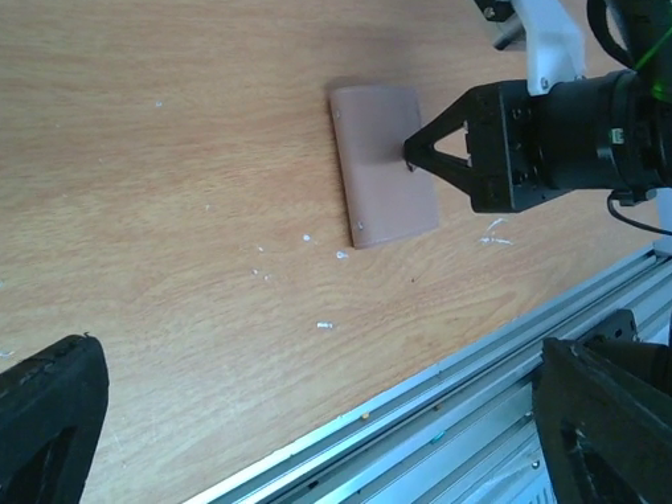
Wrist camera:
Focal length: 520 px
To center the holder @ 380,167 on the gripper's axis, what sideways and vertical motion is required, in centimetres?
Right by 3.9 cm and down by 7.2 cm.
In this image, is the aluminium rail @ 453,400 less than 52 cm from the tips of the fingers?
Yes.
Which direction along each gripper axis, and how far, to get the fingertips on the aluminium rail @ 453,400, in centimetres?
Right by 9.8 cm, down by 24.2 cm and forward by 20.6 cm.
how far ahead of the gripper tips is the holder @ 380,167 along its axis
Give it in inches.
9.8 in.
